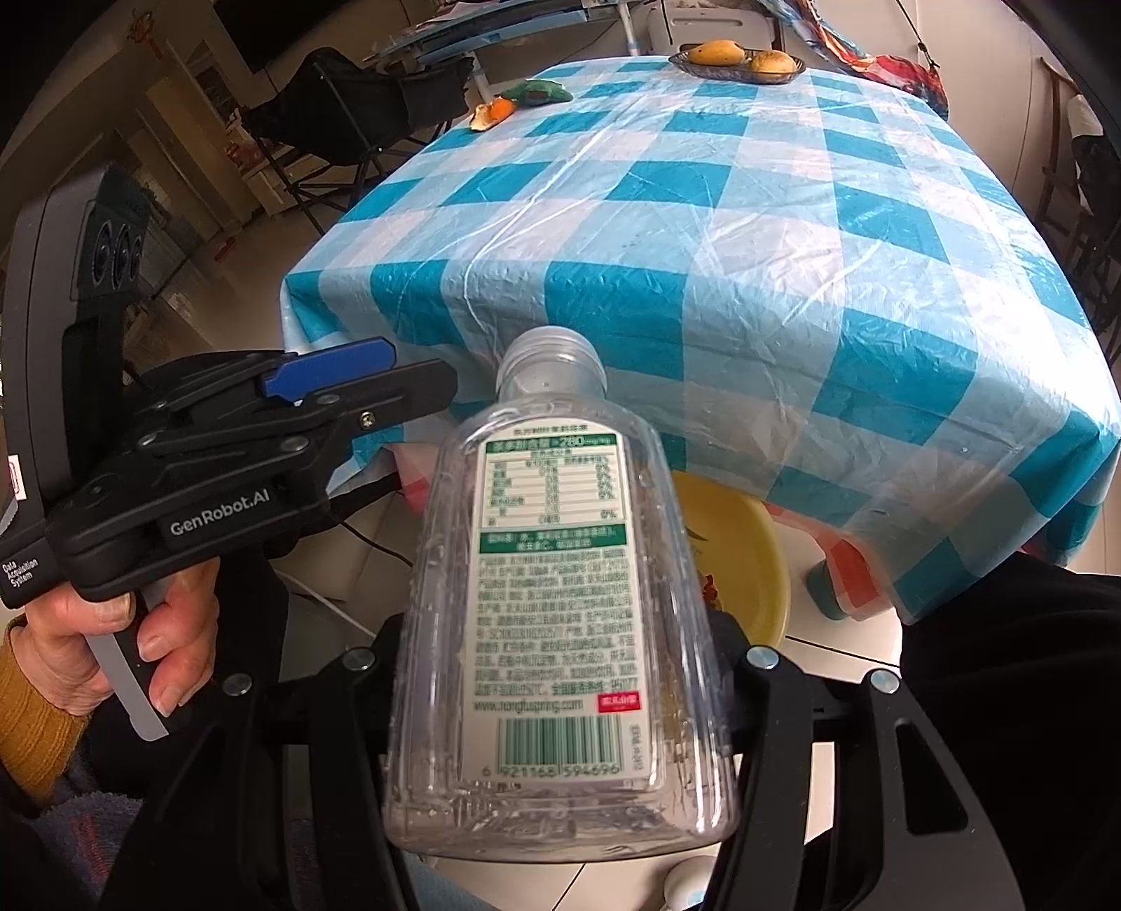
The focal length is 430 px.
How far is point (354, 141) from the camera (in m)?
0.742
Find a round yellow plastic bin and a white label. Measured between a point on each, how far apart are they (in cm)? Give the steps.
Round yellow plastic bin: pixel (729, 549), depth ~ 35.8 cm
White label: pixel (554, 662), depth ~ 6.4 cm
Gap in the image plane ~ 15.7 cm
Depth gap = 35.8 - 6.4 = 29.4 cm
Distance = sqrt(gap in the image plane**2 + depth gap**2) = sqrt(15.7**2 + 29.4**2) = 33.3 cm
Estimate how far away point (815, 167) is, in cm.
15.7
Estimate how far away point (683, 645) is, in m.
0.067
